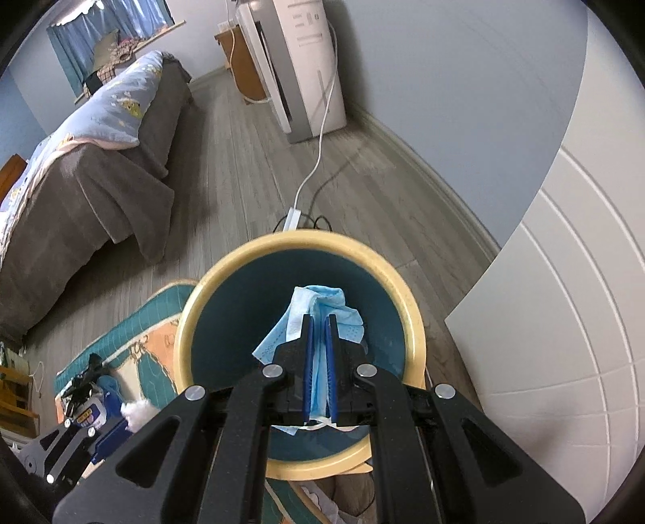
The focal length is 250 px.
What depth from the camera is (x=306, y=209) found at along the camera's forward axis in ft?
2.145

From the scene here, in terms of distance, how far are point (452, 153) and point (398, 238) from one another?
23.5cm

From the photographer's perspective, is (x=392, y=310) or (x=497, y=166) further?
(x=497, y=166)

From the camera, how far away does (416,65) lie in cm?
37.3

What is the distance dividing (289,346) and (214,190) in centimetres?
83.9

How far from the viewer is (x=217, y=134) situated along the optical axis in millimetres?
1046

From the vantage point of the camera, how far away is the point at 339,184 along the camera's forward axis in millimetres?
678

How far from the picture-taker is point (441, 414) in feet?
0.183

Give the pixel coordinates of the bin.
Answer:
[194,323]

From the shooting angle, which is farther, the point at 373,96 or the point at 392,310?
the point at 373,96

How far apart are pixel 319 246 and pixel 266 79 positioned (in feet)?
2.254

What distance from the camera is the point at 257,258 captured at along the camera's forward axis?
283mm

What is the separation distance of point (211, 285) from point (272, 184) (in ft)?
1.784

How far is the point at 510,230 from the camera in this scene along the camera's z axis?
1.188 ft

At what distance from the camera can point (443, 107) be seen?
0.385 meters

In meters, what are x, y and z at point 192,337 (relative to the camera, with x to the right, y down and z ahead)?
(-0.141, 0.082, 0.242)

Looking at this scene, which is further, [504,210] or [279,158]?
[279,158]

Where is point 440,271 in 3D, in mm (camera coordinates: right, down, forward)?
(263, 15, 493)
